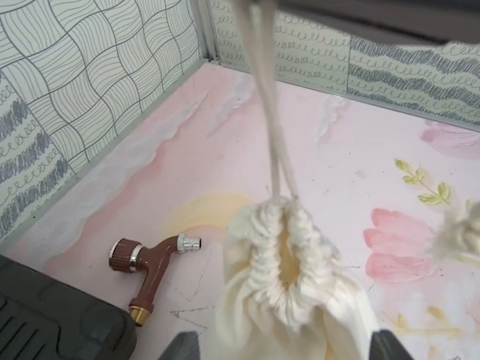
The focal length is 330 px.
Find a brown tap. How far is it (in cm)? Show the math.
Pixel: (130, 257)
Edges: (116, 242), (162, 277)
Apparent span = √((162 − 116)² + (277 − 242)²) = 58 px
Actual span ≈ 7.1 cm
Distance from the camera = focal length × actual span ÷ apparent span = 330 × 7.1 ÷ 58 = 40.4 cm
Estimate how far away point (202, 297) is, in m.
0.408
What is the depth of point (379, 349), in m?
0.088
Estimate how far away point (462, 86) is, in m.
0.608
